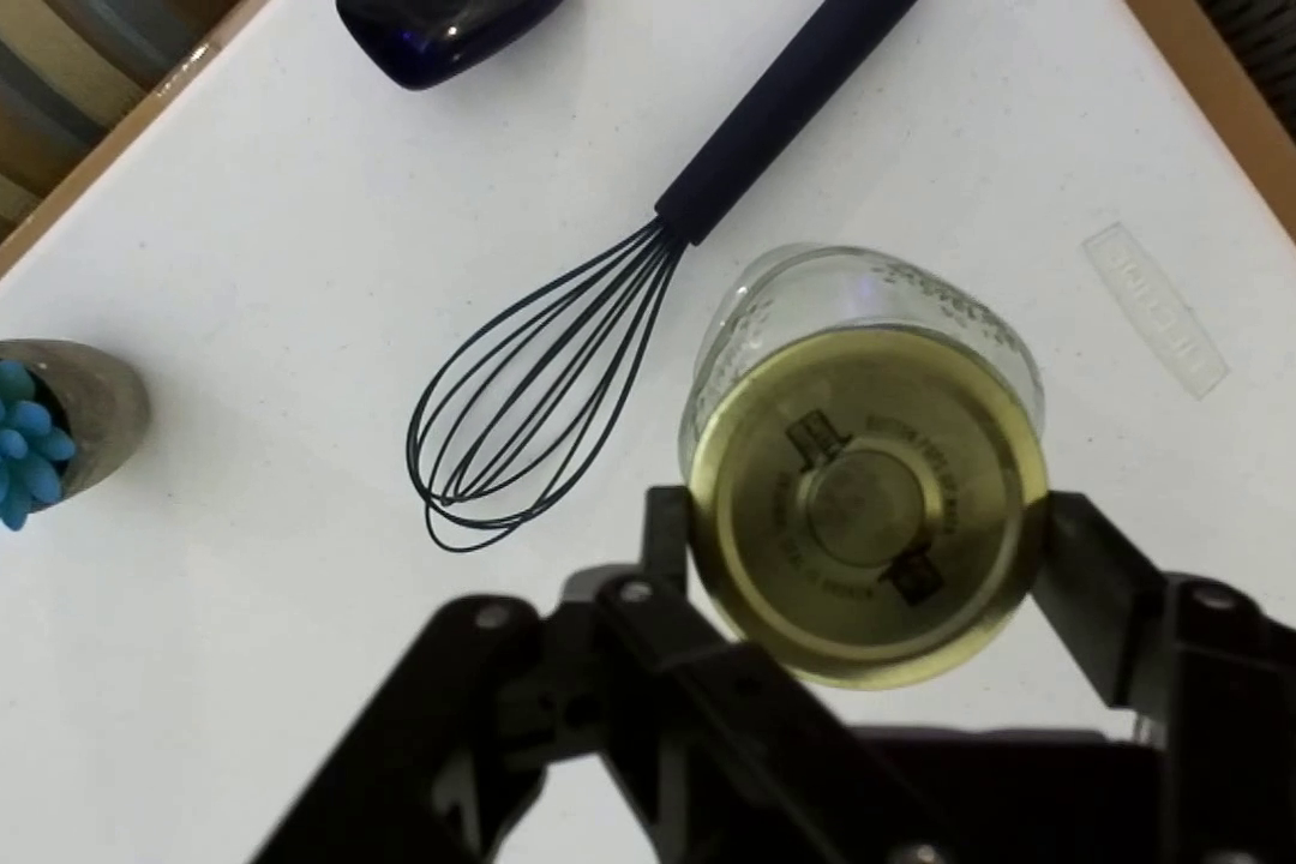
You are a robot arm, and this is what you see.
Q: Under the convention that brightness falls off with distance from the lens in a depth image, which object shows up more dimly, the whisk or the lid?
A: the whisk
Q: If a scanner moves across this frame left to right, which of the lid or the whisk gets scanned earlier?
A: the whisk
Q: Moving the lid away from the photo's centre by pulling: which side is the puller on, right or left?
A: right
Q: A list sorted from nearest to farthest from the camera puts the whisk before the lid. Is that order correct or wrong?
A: wrong
